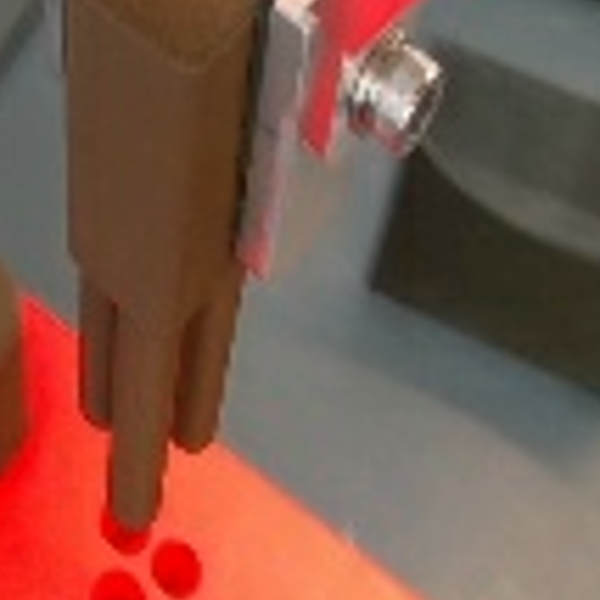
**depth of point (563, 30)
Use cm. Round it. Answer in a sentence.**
The range from the camera to point (563, 30) is 55 cm.

